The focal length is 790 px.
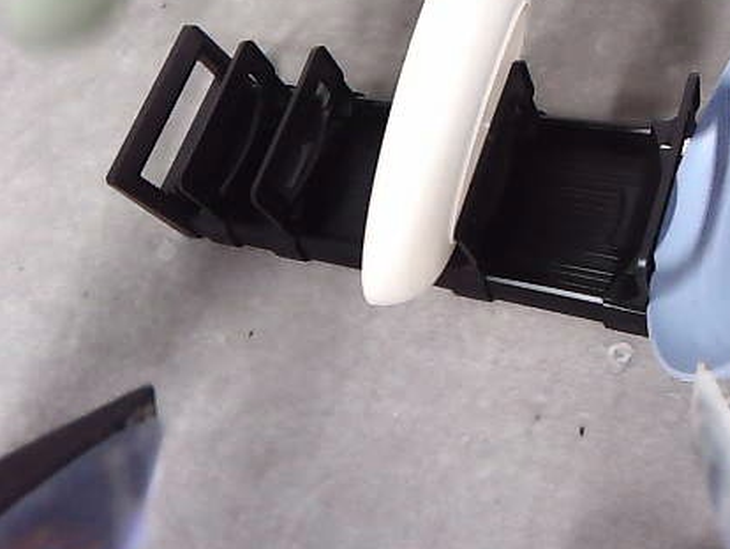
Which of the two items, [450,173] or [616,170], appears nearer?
[450,173]

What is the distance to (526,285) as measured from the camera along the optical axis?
0.42 metres

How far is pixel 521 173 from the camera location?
45.8cm

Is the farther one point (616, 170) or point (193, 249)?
point (193, 249)

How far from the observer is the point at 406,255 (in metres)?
0.33

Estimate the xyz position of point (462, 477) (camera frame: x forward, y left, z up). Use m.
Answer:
(0.412, -0.051, -0.105)

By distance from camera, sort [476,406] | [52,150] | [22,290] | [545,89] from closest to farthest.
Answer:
[476,406] < [545,89] < [22,290] < [52,150]

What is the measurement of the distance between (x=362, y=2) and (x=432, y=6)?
310 millimetres

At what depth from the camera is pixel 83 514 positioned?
0.352 feet

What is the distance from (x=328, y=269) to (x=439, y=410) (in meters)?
0.12

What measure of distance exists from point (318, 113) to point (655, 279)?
234mm

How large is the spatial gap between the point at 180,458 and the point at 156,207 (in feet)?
0.51

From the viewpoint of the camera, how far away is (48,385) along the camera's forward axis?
0.56 metres

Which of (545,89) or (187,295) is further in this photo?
(187,295)

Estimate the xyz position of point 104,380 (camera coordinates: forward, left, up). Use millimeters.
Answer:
(539, 168, -69)

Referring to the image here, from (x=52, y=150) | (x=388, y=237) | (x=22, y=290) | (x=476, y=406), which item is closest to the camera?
(x=388, y=237)

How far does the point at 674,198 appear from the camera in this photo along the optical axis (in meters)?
0.40

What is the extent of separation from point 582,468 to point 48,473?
332 millimetres

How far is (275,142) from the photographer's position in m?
0.46

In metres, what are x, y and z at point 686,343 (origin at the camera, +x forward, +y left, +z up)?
(0.337, -0.140, -0.030)

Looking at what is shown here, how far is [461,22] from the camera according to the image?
28.8 cm

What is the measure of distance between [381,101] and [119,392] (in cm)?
25.2

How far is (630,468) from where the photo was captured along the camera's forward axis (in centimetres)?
38.0
